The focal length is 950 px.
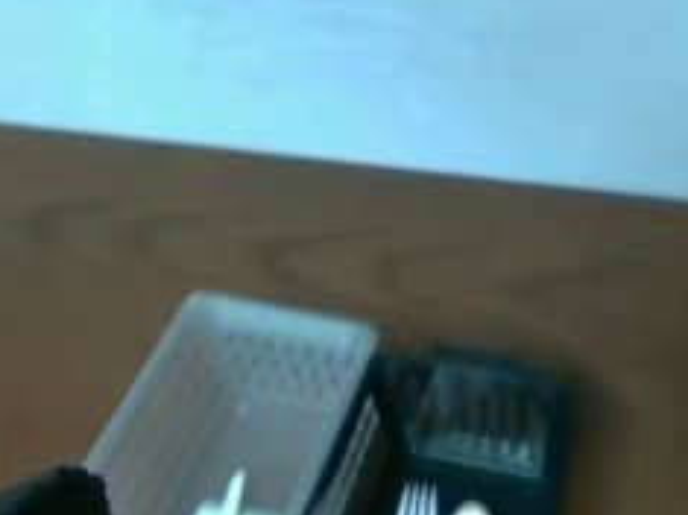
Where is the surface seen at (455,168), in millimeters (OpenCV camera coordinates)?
(91, -72, 765)

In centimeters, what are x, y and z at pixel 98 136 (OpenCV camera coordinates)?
(-20.8, -10.7, 88.4)

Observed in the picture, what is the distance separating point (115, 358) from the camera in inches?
28.20

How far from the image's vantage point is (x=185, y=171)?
834 mm

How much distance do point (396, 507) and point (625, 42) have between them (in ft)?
1.100

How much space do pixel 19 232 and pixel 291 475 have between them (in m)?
0.338

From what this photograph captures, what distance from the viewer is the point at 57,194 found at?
33.14 inches

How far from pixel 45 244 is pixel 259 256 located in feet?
0.566

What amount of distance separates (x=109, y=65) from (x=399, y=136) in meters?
0.240

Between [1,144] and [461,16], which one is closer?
[461,16]

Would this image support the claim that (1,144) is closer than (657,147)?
No

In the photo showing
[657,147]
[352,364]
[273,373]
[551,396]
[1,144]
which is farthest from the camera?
[1,144]

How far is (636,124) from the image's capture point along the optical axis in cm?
66.6

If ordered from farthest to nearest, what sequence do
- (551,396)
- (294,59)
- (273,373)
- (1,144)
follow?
(1,144) > (294,59) > (273,373) > (551,396)

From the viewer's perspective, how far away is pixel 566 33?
0.629m

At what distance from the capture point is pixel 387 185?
0.781 m

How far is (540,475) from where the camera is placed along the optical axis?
56.4 centimetres

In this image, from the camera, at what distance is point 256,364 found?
630 mm

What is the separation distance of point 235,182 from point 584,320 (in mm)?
318

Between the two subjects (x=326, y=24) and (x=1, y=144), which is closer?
(x=326, y=24)

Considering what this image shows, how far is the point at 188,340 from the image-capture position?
60.9 centimetres

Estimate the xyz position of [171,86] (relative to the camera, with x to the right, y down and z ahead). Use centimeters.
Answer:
(-13.4, -13.9, 80.2)

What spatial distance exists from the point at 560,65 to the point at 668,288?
7.04 inches
